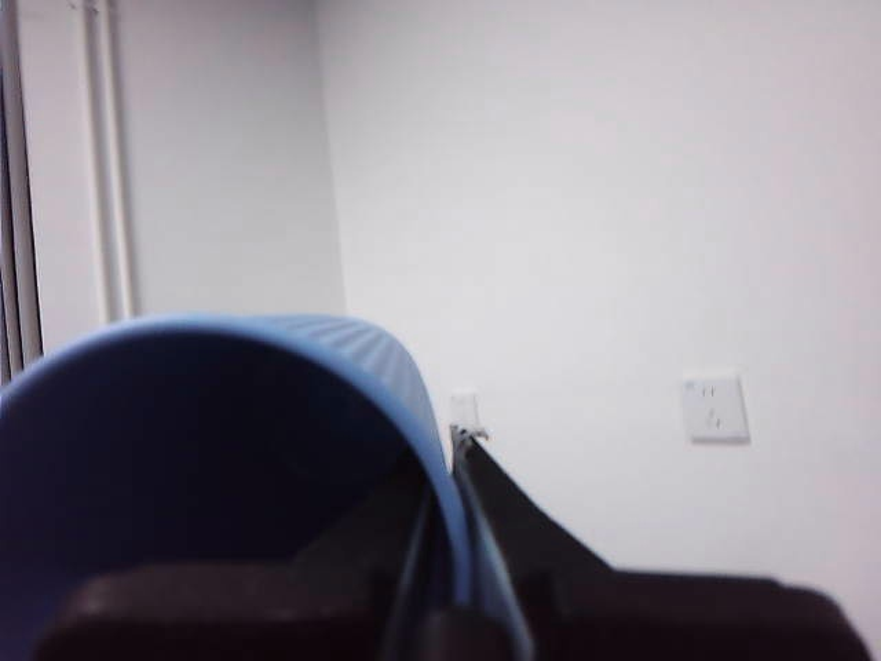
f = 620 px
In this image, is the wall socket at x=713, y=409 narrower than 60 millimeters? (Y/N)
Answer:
N.
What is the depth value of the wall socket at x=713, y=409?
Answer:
The estimated depth of the wall socket at x=713, y=409 from the camera is 878 millimeters.
